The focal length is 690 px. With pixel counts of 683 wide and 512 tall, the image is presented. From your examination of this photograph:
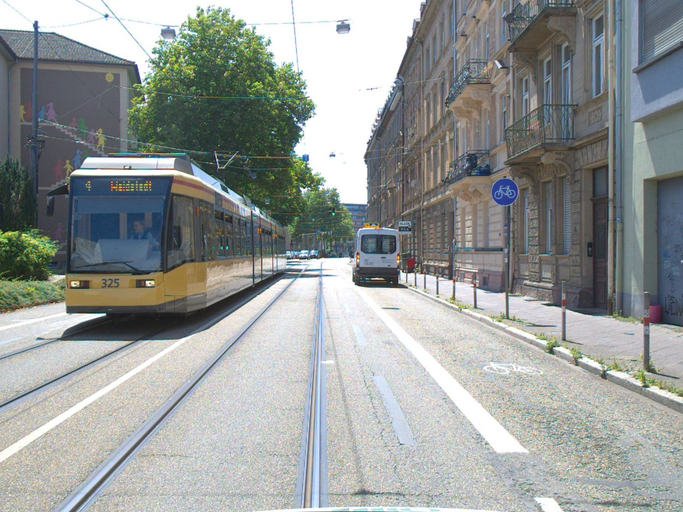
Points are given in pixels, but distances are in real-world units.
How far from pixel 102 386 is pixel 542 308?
40.5ft

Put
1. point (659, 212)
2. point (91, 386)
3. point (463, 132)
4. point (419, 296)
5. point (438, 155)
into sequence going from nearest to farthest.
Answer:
point (91, 386), point (659, 212), point (419, 296), point (463, 132), point (438, 155)

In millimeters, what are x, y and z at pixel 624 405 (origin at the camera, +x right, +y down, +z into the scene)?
(2981, 1501, 7234)

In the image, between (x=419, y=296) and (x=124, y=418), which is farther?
(x=419, y=296)

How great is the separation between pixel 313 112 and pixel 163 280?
3931 centimetres

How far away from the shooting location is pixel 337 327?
1404 cm

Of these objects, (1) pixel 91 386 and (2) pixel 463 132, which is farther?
(2) pixel 463 132

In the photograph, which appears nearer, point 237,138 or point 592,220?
point 592,220

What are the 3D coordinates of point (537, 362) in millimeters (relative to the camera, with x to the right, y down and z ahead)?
(2870, 1478, 10051)

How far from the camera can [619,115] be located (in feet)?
49.3

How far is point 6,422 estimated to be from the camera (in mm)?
6227

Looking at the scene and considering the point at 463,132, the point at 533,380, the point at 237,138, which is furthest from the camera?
the point at 237,138

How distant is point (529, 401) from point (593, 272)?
1119 centimetres

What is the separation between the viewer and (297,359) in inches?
392

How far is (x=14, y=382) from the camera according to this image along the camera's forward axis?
27.3 feet

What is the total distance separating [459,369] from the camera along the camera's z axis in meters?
9.24

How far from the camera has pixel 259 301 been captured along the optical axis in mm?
21570

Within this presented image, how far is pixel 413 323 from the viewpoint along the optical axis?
595 inches

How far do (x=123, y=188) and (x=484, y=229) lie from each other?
17.7m

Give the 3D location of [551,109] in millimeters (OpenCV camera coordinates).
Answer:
(6037, -4003, 19740)

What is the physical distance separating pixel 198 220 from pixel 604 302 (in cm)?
1003

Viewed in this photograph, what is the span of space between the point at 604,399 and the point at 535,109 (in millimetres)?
15111

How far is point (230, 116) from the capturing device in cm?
4365
